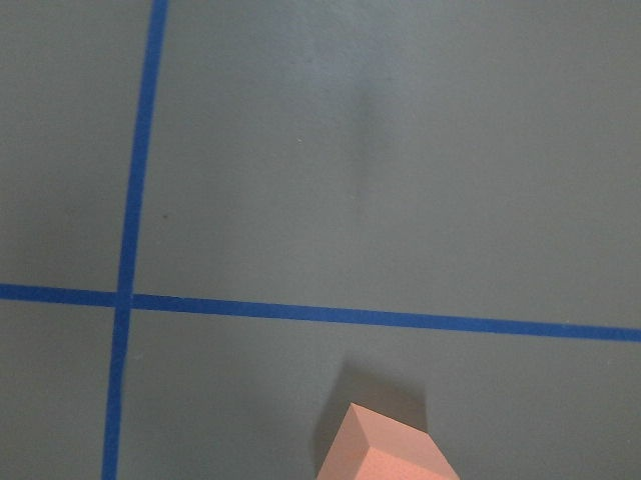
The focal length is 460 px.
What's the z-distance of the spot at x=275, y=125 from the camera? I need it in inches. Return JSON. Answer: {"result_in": 12.1}
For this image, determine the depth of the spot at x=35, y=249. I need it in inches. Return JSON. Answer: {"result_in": 11.6}
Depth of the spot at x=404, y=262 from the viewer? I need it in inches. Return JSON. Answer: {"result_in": 12.7}
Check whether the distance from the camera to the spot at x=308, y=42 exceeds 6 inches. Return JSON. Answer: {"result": true}
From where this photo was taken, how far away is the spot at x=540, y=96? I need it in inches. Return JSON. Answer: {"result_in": 12.9}
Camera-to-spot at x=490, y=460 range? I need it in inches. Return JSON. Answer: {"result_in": 13.2}
